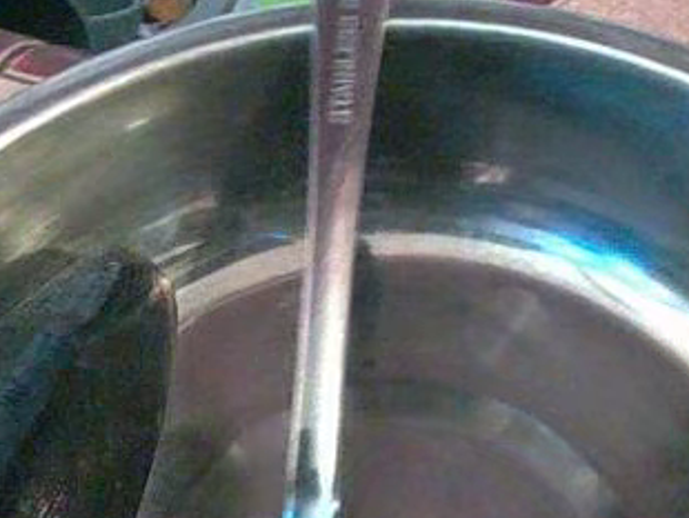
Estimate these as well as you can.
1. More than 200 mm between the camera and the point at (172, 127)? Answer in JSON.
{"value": false}
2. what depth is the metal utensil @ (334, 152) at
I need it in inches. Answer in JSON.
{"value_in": 4}
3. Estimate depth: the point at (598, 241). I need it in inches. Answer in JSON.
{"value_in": 5}
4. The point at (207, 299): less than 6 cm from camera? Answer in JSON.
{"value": false}
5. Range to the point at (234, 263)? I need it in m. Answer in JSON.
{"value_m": 0.13}
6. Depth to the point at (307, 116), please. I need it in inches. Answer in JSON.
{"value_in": 5}
